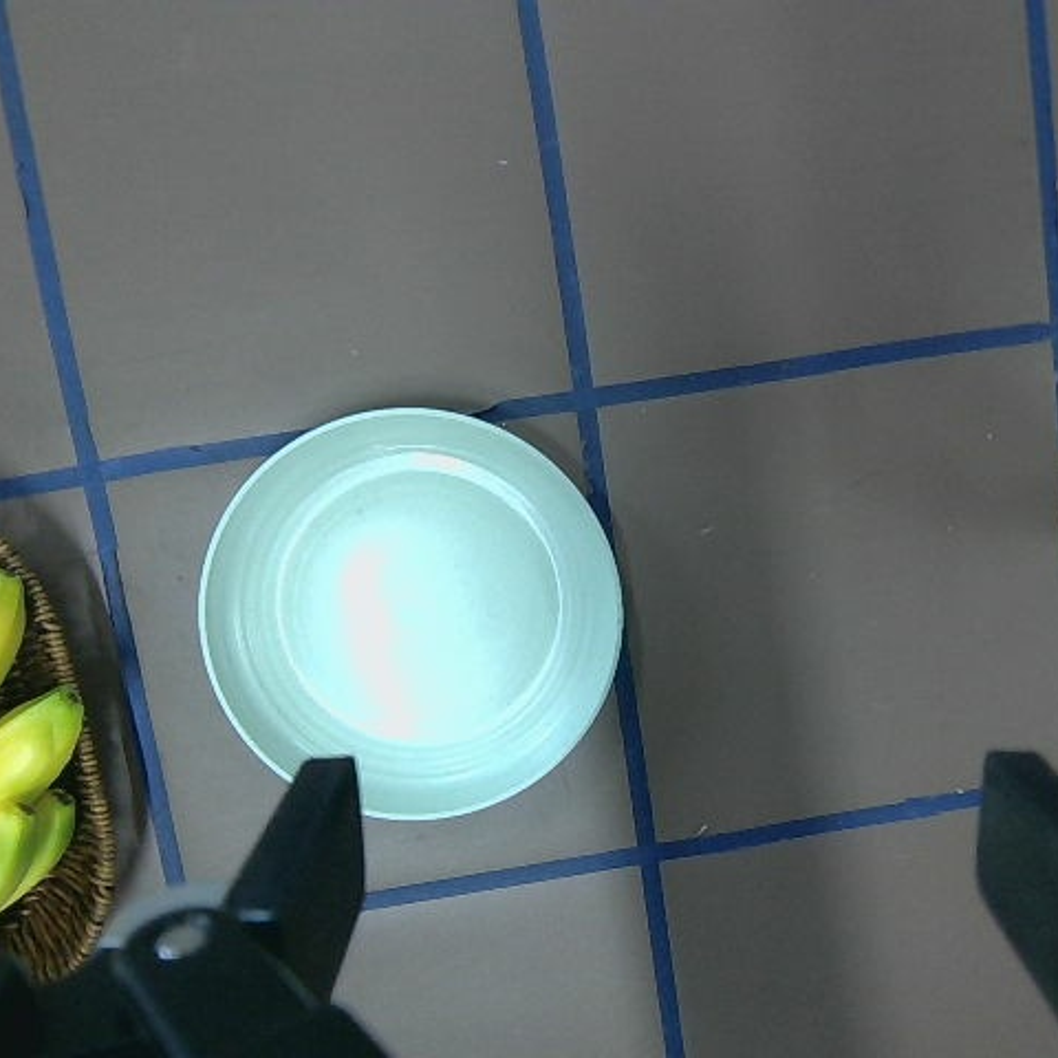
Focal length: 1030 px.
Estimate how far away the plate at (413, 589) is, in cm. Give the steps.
Actual size ≈ 19.6 cm
Edge pixels: (219, 525), (604, 697)
Apparent size = √((604 - 219)² + (697 - 525)²) = 422 px
Distance = focal length × actual size / apparent size = 1030 × 19.6 / 422 = 47.8 cm
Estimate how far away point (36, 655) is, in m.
0.47
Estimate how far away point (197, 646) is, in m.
0.50
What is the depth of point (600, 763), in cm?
52.3
